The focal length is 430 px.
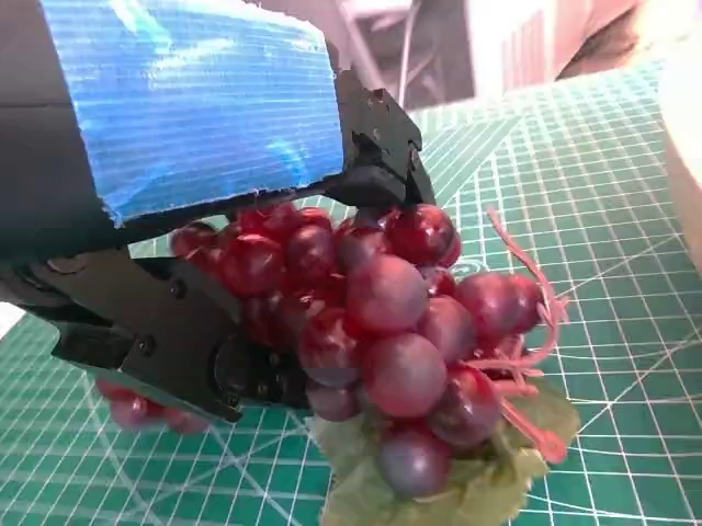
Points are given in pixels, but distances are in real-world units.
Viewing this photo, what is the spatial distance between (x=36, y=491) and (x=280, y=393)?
0.12 meters

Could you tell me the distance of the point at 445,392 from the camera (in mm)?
90

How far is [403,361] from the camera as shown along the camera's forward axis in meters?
0.09

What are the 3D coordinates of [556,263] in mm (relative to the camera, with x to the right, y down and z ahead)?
(80, -1, 165)

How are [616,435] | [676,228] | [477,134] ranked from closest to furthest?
[616,435] < [676,228] < [477,134]

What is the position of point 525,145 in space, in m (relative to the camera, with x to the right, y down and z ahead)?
(0.100, -0.068, 0.242)

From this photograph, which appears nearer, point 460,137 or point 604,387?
point 604,387

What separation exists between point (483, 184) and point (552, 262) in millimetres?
71

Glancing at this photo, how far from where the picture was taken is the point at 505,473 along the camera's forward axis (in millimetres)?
97

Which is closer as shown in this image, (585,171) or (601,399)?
(601,399)

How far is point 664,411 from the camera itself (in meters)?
0.11

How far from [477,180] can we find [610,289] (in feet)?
0.32

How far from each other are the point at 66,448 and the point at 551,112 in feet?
0.99

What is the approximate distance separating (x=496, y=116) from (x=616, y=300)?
0.582ft

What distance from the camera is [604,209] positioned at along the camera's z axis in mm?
181

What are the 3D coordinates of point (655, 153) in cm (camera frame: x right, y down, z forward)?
(14.5, -5.3, 20.2)

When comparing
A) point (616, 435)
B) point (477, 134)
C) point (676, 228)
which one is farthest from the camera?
point (477, 134)

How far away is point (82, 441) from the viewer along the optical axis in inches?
6.36

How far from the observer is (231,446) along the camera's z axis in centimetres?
14.1

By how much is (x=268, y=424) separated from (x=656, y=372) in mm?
119

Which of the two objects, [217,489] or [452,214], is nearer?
[217,489]

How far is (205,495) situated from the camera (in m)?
0.13

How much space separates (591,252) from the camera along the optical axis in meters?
0.16
